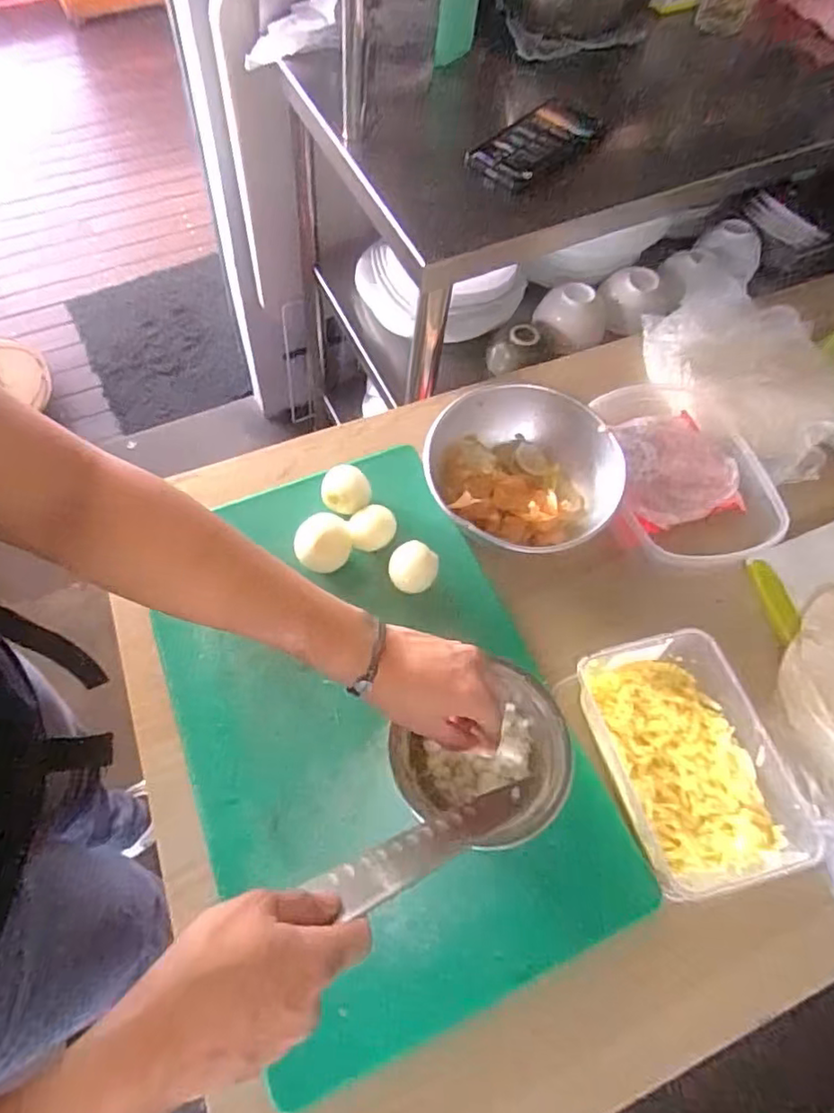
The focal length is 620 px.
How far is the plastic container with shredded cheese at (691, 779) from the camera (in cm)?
49.0
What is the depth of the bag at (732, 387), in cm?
70.2
